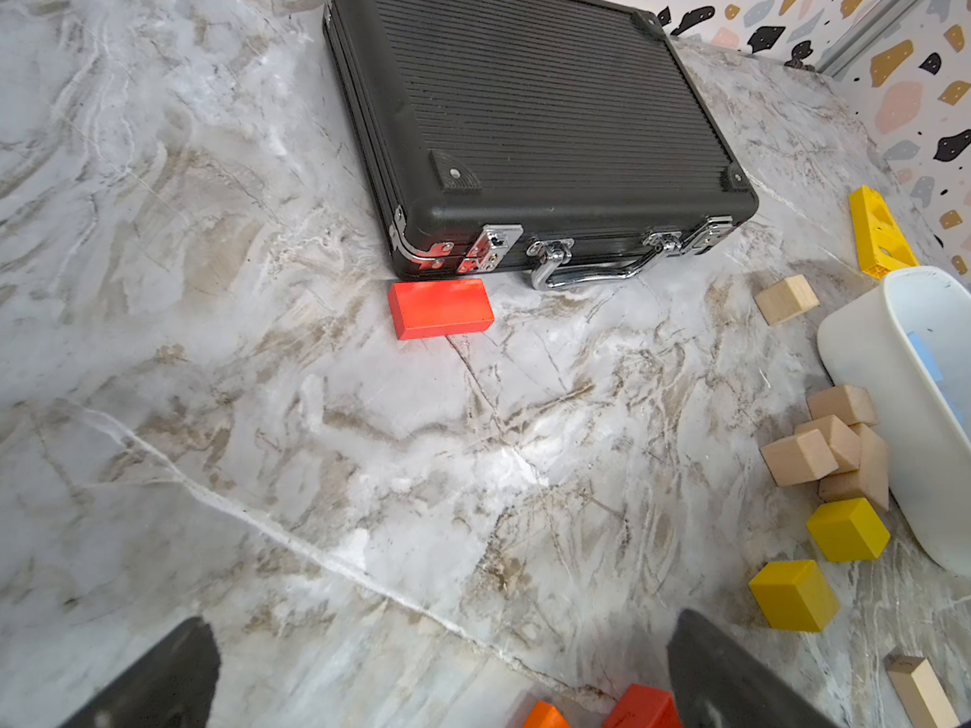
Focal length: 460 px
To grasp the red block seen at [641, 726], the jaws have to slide right.
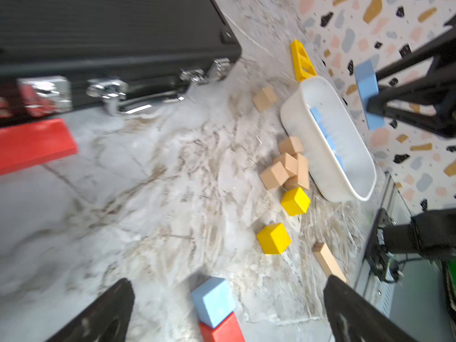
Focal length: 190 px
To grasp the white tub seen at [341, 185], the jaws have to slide right.
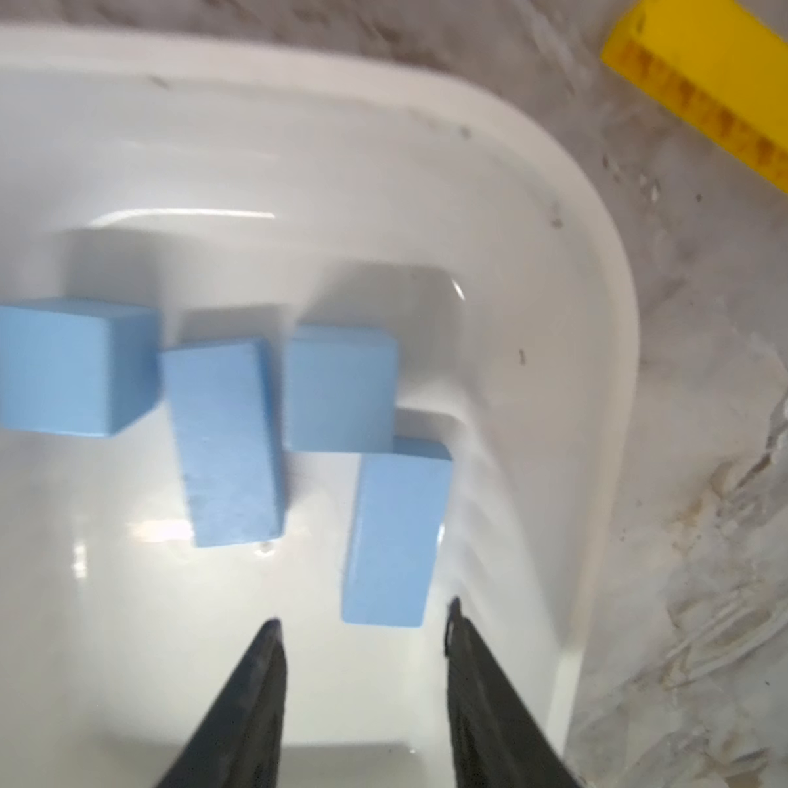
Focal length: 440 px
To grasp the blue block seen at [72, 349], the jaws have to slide left.
